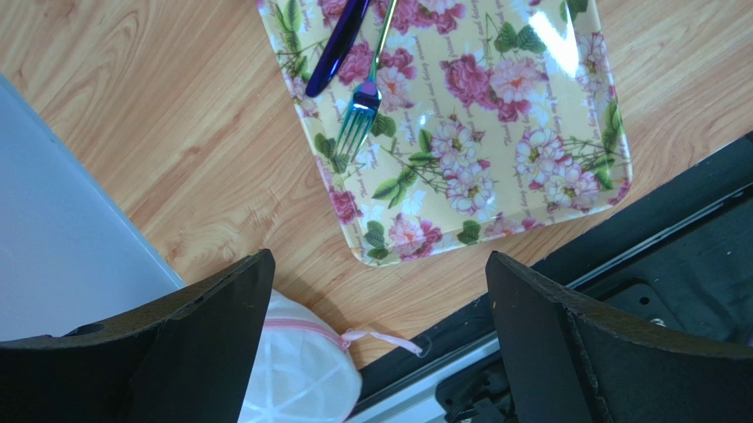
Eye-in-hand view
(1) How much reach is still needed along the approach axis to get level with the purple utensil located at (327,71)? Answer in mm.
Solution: 189 mm
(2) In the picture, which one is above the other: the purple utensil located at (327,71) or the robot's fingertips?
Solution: the purple utensil located at (327,71)
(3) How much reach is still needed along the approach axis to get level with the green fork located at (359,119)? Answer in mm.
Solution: 167 mm
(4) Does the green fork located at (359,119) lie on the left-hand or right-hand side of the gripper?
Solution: left
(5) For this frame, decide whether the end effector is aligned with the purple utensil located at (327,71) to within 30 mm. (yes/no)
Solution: no
